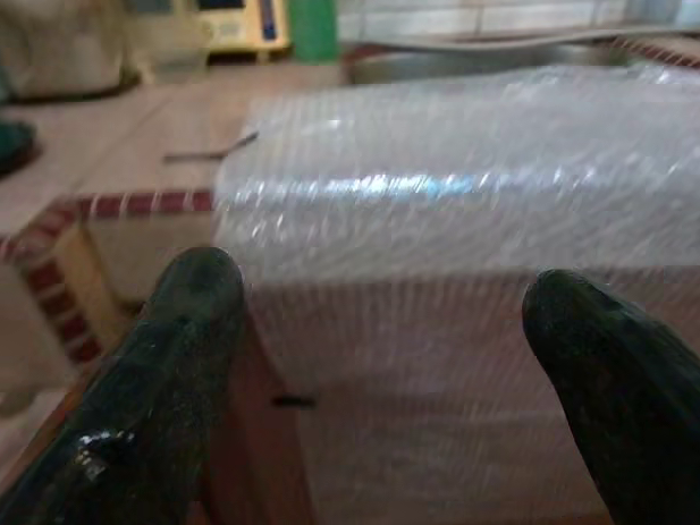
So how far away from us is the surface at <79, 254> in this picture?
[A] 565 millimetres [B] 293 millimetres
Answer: B
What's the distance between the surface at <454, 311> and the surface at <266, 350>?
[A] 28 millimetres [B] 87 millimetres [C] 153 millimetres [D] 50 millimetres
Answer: C
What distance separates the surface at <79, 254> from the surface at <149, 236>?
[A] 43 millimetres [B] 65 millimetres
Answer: A
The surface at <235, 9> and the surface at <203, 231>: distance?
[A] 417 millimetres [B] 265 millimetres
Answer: A
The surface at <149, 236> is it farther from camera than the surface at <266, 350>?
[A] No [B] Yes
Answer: A
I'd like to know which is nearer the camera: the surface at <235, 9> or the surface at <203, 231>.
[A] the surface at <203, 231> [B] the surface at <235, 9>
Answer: A
